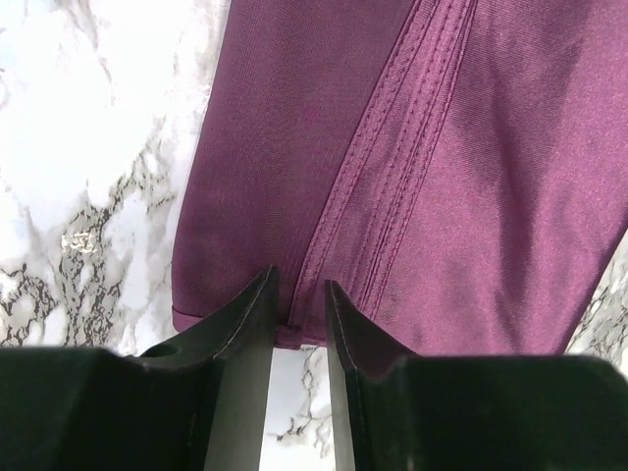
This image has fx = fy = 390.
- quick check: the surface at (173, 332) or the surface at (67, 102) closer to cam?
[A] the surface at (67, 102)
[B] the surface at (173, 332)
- A
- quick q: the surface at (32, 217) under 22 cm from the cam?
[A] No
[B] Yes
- B
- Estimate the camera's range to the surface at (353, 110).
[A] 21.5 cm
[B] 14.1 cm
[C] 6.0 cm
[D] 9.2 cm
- B
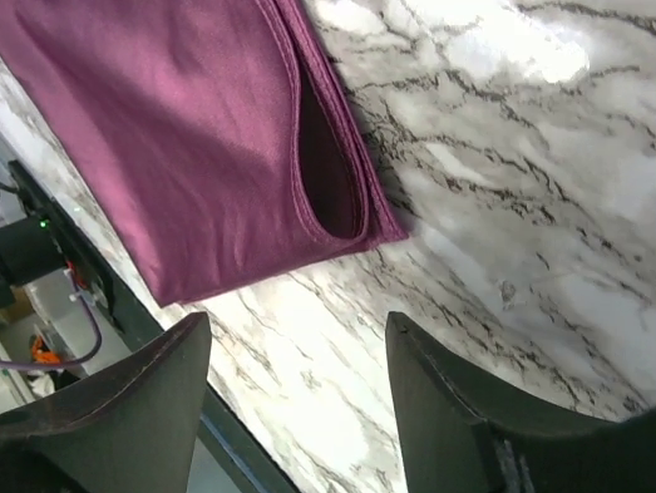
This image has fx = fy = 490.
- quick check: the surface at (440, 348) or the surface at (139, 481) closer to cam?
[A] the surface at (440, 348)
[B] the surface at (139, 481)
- B
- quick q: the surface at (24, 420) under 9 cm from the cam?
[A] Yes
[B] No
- A
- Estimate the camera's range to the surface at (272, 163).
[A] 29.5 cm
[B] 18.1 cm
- B
